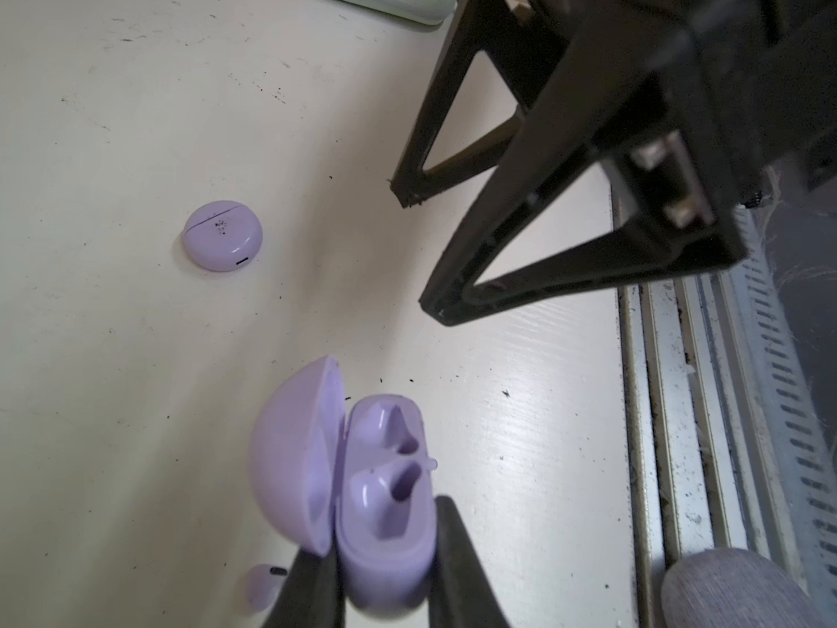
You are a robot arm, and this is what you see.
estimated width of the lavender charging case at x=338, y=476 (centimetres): 5
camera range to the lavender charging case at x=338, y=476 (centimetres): 8
